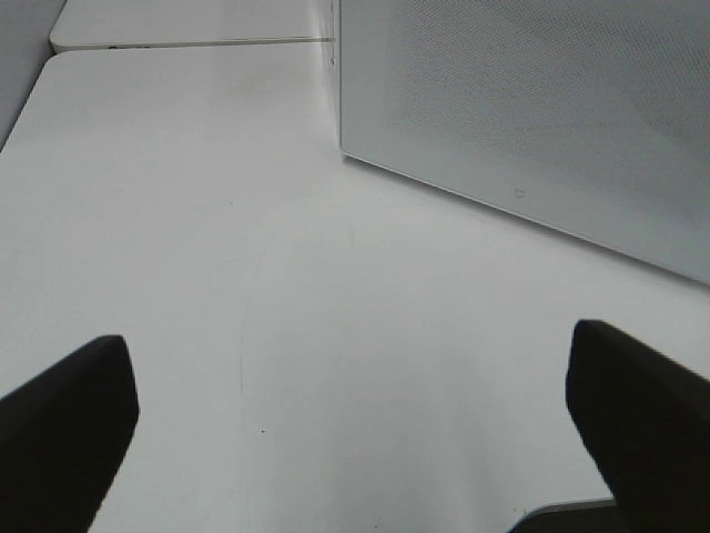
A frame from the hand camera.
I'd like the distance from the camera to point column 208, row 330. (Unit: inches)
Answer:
Roughly 16.5 inches
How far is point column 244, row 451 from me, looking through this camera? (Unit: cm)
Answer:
Roughly 35.9 centimetres
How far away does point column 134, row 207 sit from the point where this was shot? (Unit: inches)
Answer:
Roughly 20.0 inches
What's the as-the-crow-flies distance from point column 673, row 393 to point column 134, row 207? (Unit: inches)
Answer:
Roughly 19.4 inches
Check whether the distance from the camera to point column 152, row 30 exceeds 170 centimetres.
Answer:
Nope
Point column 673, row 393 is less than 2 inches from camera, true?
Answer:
Nope
